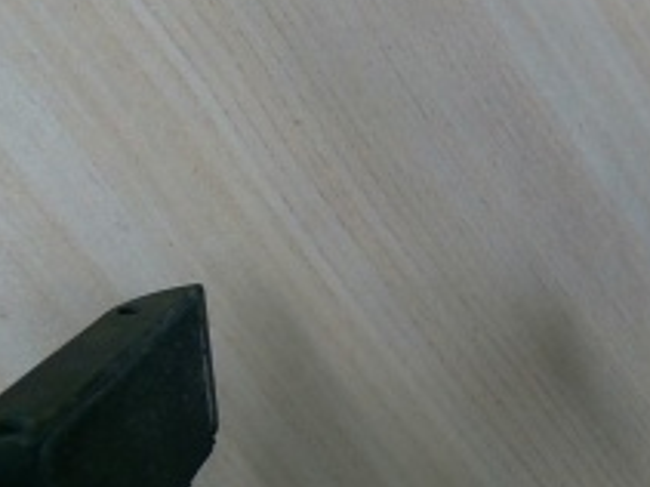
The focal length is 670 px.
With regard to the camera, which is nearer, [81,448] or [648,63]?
[81,448]

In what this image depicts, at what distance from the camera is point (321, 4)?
0.398 feet

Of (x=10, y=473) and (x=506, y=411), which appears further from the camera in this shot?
(x=506, y=411)

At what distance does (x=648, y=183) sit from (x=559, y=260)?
24 millimetres

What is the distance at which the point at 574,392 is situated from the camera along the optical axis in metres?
0.12

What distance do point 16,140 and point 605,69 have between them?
0.10 metres

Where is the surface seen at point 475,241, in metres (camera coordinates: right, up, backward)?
(0.028, 0.000, -0.120)

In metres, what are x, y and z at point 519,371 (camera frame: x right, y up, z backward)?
(0.036, -0.024, -0.120)

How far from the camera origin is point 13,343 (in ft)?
0.38

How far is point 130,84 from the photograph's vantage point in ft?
0.39

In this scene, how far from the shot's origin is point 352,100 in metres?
0.12

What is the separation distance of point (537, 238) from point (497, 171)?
0.01 m

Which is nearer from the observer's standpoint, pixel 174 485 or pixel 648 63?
pixel 174 485

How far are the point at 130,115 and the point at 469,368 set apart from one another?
72 millimetres

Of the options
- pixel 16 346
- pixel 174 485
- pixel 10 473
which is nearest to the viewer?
pixel 10 473

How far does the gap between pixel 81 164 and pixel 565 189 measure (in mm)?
84

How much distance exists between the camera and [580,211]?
0.12 meters

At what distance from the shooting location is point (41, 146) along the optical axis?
11.8 centimetres

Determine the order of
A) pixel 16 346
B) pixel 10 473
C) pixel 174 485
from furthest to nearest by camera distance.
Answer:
pixel 16 346
pixel 174 485
pixel 10 473

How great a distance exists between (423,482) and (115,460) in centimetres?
6.4

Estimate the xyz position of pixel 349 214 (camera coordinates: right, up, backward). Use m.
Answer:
(0.005, 0.005, -0.120)

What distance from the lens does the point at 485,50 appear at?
0.401 feet

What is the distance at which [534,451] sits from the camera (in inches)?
4.68
